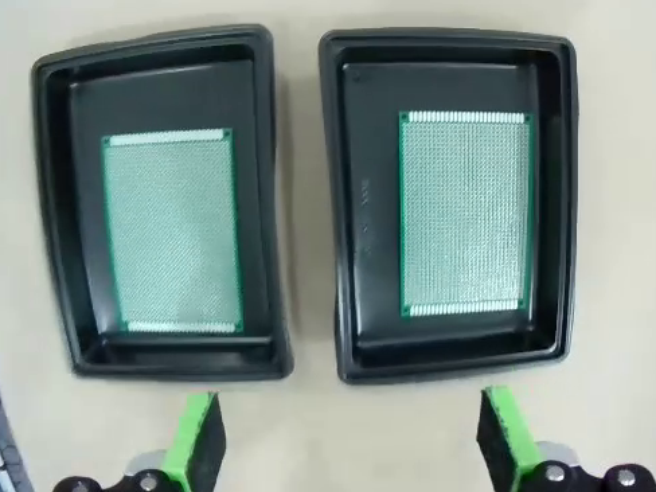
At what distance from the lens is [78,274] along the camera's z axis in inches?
10.49

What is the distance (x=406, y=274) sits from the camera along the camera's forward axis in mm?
282

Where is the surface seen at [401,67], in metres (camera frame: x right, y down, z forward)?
(0.040, -0.098, 0.254)

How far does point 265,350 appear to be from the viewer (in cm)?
28.0

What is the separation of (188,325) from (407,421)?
0.155 metres

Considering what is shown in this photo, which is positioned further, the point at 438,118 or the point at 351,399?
the point at 351,399

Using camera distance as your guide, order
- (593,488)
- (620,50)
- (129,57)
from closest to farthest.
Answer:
(593,488) → (129,57) → (620,50)

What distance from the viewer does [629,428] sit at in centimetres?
31.3

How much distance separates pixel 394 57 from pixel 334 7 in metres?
0.046

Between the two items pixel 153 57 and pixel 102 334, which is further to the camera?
pixel 102 334

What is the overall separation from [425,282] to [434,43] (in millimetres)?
137

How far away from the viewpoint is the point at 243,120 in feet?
0.852

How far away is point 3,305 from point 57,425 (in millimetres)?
98

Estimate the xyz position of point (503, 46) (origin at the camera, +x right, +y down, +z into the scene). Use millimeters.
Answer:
(89, -103, 225)

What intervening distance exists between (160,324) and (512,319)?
22.0 centimetres

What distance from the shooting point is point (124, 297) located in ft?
0.930

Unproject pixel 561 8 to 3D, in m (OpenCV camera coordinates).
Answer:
(0.140, -0.145, 0.246)

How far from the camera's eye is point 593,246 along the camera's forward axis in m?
0.280

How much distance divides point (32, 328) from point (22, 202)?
3.45 inches

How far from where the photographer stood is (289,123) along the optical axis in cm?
26.3

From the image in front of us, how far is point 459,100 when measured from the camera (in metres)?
0.259

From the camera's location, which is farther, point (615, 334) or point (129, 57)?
point (615, 334)

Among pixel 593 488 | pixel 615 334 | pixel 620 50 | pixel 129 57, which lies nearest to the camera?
pixel 593 488
